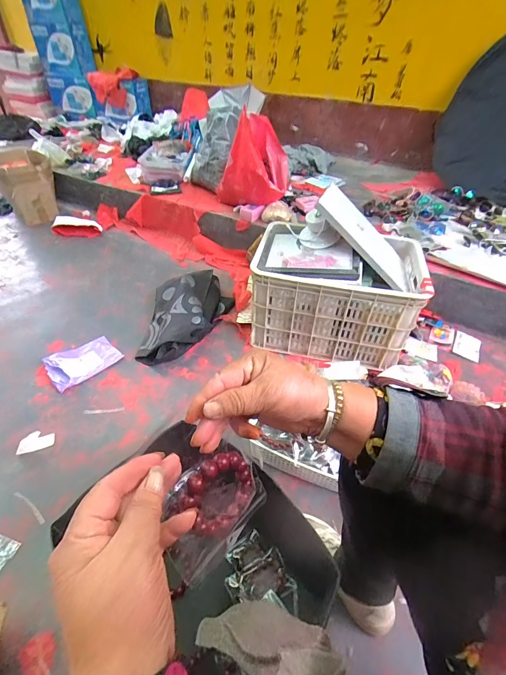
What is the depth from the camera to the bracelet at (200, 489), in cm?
30.2
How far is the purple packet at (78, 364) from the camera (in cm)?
105.5
